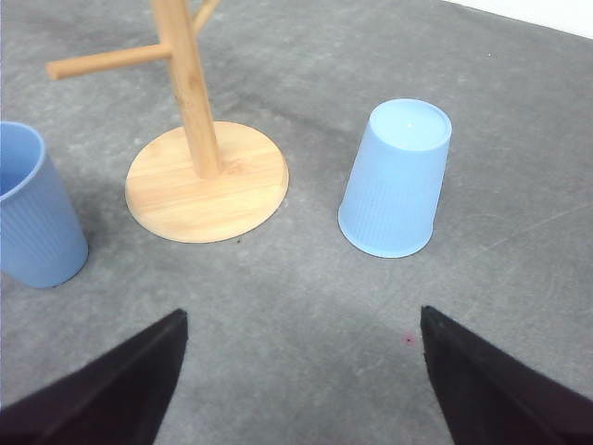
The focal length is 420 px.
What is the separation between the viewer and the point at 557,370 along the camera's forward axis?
11.61 inches

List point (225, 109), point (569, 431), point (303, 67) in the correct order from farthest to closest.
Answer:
point (303, 67) > point (225, 109) > point (569, 431)

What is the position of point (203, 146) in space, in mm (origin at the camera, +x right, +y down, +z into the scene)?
(-86, -63, 354)

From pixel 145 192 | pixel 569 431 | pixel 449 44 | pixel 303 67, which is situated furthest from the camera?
pixel 449 44

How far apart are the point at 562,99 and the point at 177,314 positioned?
1.729 feet

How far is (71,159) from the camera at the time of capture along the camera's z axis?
420 millimetres

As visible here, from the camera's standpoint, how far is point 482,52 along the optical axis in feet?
1.811

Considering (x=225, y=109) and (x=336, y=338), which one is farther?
(x=225, y=109)

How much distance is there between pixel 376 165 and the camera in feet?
0.973

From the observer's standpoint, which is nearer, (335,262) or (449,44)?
(335,262)

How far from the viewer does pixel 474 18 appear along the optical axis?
608 millimetres

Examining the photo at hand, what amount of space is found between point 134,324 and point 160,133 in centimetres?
21.6

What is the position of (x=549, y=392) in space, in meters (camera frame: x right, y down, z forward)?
(0.046, 0.032, 0.079)

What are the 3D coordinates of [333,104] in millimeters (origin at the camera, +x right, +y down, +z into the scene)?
(33, -134, 481)

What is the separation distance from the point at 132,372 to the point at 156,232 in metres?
0.284

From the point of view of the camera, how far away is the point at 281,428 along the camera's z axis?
27.0 cm

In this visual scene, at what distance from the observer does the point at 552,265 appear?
1.145 ft

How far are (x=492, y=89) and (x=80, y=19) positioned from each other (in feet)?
1.845

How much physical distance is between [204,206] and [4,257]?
0.147 m

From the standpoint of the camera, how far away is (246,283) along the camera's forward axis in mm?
335

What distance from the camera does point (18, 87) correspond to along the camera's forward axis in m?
0.495

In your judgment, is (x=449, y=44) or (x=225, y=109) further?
(x=449, y=44)

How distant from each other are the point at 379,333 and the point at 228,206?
16.6 centimetres
